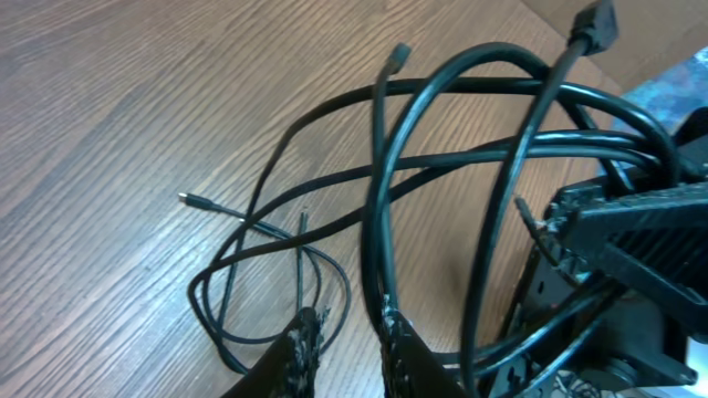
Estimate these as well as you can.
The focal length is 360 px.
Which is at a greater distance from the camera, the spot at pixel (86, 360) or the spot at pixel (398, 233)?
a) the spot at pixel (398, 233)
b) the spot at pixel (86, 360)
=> a)
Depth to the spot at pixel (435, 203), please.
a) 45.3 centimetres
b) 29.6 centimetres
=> a)
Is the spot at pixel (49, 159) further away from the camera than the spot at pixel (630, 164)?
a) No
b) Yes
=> b)
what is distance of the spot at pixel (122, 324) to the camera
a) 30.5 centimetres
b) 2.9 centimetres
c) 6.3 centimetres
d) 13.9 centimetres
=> a)
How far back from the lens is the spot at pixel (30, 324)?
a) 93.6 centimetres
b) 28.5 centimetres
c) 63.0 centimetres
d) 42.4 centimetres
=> b)
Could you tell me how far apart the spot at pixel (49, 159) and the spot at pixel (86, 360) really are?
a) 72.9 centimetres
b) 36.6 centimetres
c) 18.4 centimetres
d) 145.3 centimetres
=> c)
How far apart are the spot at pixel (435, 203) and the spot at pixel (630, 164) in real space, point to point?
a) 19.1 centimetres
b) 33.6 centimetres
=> b)
